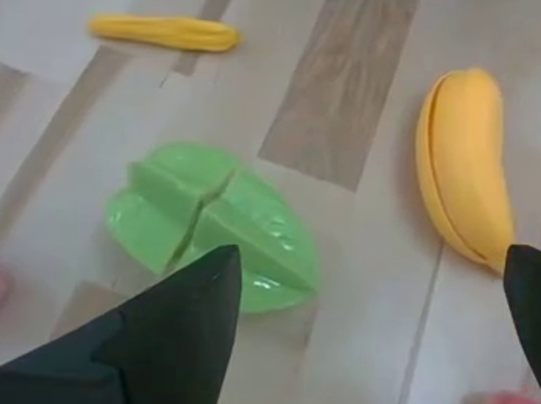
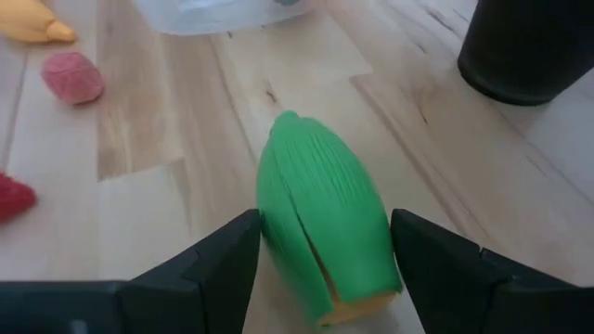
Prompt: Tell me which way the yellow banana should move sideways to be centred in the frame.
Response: right

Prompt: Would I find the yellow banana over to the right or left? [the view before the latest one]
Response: right

